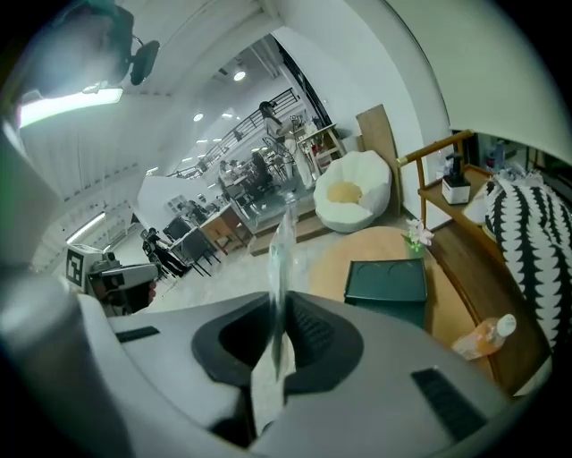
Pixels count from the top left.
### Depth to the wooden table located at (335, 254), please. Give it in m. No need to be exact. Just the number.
0.6

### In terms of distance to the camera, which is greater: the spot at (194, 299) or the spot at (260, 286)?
spot at (194, 299)

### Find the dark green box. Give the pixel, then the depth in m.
(386, 284), 0.3m

